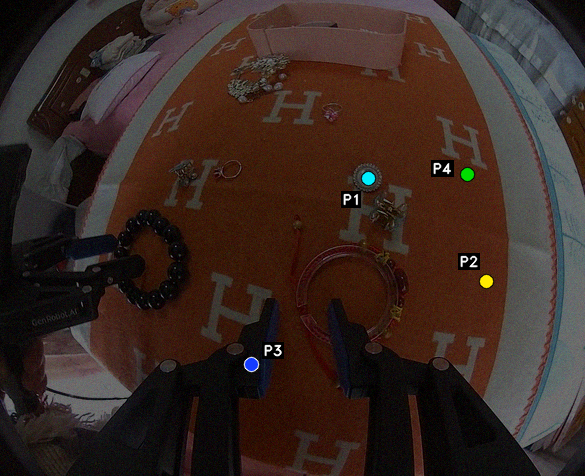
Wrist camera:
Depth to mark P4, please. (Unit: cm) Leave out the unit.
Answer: 14.8
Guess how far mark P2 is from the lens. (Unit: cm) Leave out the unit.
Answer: 12.9
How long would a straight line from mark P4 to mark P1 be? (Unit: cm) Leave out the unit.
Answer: 9.5
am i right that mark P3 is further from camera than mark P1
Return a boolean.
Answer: False
